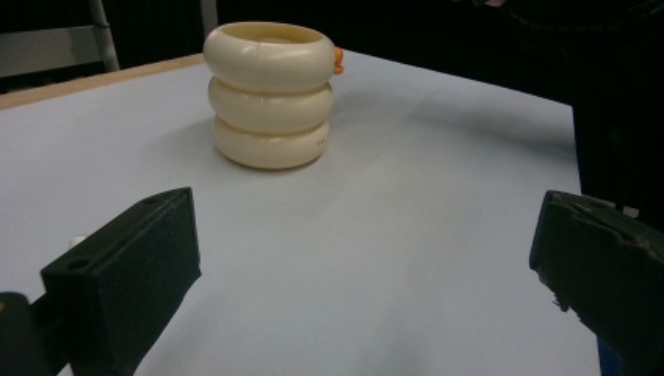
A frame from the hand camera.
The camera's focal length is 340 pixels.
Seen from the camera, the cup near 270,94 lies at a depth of 24.2 cm.
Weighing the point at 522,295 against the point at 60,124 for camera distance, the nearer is the point at 522,295.
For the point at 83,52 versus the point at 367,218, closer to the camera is the point at 367,218.
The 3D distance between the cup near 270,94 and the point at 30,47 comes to 174.9 cm.
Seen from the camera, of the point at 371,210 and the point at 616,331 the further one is the point at 371,210.
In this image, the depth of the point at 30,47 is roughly 140.1 cm.
